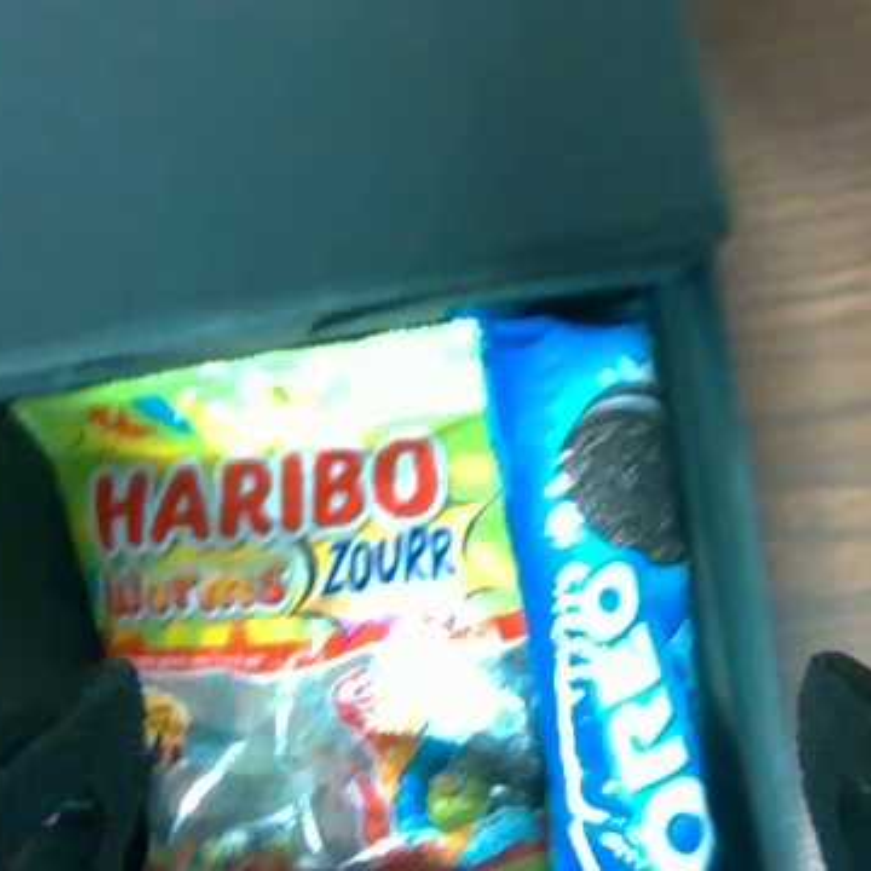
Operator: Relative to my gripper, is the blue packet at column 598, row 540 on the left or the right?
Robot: Right, as far as I can tell.
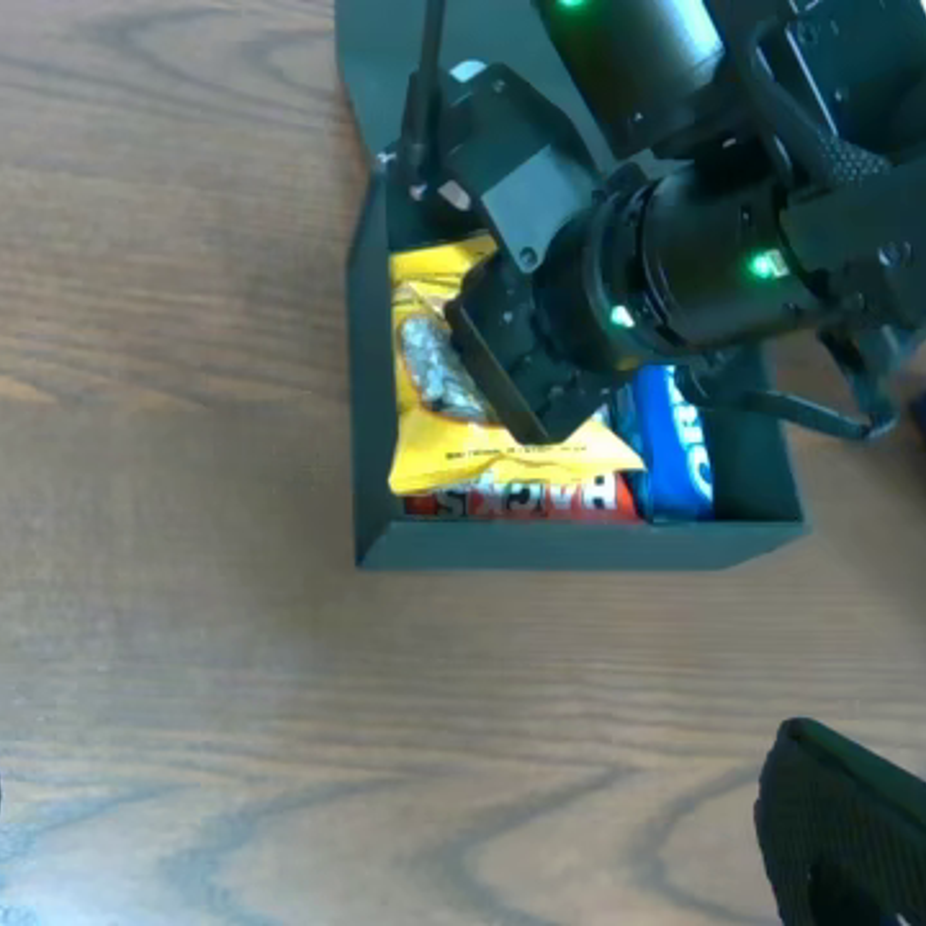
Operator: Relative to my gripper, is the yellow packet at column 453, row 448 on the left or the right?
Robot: Right, as far as I can tell.
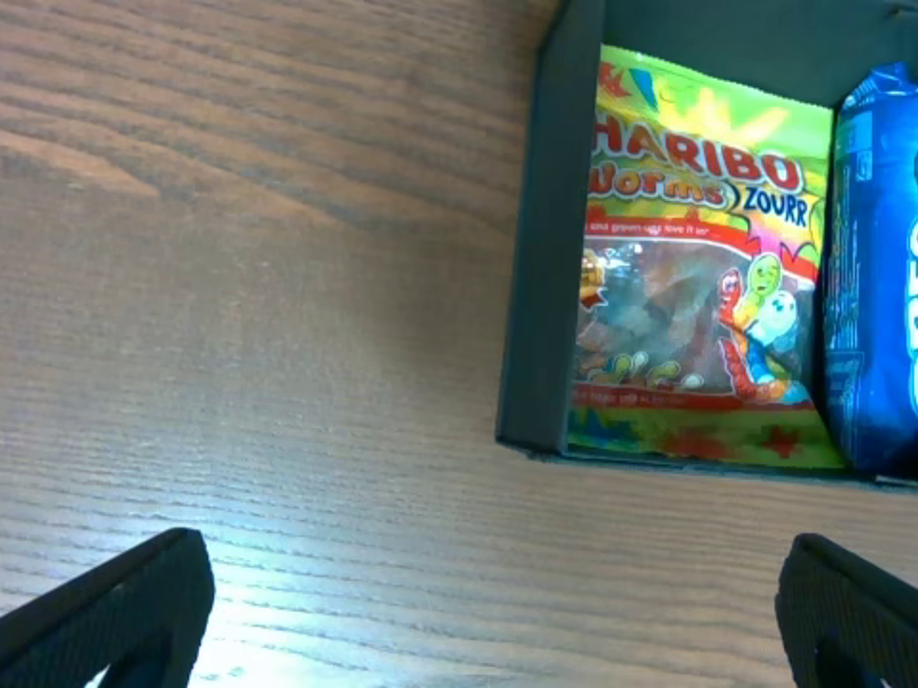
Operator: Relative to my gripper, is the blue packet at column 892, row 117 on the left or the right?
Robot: Right, as far as I can tell.
